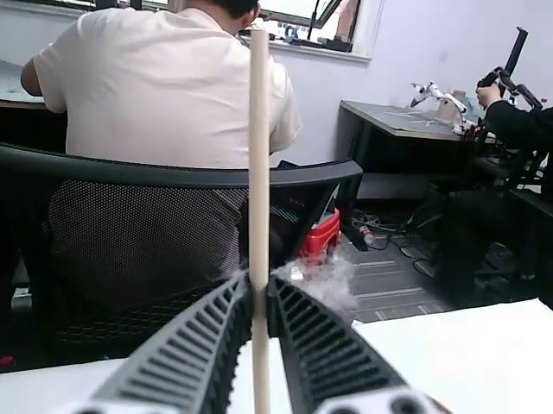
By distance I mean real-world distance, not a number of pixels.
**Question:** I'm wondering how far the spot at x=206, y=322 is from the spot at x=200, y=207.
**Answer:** 0.45 m

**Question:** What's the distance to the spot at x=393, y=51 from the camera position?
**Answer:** 2.19 m

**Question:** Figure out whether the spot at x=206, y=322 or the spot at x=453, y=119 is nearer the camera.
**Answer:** the spot at x=206, y=322

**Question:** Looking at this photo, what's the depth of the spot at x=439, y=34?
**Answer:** 2.22 m

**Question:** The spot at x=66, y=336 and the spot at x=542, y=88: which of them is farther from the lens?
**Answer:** the spot at x=542, y=88

